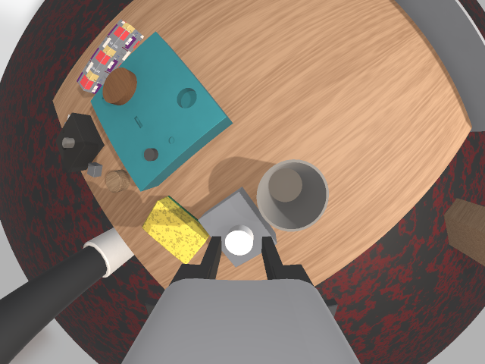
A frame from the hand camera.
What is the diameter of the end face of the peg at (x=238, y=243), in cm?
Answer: 3.5
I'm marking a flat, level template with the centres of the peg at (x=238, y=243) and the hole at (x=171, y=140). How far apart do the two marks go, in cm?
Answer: 15.4
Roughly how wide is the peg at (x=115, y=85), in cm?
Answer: 5.4
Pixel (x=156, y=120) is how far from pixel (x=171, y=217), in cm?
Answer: 13.5
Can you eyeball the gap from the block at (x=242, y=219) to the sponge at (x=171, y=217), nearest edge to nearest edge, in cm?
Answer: 1.0
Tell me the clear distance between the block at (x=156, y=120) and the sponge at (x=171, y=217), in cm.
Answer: 2.3
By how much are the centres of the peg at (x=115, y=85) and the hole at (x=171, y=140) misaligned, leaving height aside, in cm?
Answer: 12.2
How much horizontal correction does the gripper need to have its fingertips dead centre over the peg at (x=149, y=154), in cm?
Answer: 14.8
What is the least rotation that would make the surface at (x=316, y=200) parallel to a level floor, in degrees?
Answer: 81
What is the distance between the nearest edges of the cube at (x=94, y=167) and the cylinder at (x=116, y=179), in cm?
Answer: 3.9
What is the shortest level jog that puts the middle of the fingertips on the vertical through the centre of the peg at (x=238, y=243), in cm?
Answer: 3.1
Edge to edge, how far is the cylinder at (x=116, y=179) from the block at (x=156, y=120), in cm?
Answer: 3.8
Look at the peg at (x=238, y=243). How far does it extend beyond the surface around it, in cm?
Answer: 1.9
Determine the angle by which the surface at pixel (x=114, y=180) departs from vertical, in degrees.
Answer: 90
